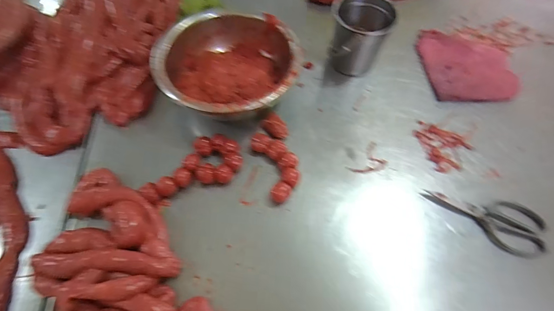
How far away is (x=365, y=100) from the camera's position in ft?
2.08

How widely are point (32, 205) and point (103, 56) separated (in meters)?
0.33

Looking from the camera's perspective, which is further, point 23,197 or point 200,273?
point 23,197

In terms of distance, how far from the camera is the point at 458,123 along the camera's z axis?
60.1 cm

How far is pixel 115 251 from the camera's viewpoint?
0.43 meters

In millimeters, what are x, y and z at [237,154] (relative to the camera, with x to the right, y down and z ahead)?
(-78, -2, 553)

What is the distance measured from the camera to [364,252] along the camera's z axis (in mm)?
502

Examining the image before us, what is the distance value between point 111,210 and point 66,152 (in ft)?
0.69

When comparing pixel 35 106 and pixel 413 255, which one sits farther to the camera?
pixel 35 106

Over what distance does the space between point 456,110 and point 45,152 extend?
0.87 metres

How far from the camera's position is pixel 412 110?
24.00 inches

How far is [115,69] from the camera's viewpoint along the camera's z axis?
2.046 ft

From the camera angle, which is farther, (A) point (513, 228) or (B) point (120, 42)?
(B) point (120, 42)

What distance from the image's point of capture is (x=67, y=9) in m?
0.66

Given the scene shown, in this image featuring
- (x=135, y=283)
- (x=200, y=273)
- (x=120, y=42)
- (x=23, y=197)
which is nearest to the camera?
(x=135, y=283)

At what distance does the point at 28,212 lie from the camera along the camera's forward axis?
0.51m

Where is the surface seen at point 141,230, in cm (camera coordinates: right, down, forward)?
(-22.3, 12.4, 46.3)

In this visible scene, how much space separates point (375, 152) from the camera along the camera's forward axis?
1.869 ft

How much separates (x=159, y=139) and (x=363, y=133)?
453 mm

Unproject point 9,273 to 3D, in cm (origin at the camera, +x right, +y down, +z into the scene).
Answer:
(-43.8, 19.4, 46.3)

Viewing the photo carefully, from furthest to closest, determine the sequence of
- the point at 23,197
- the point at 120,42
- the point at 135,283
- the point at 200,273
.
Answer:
the point at 120,42, the point at 23,197, the point at 200,273, the point at 135,283

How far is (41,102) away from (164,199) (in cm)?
33.6

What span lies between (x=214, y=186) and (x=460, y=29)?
29.00 inches
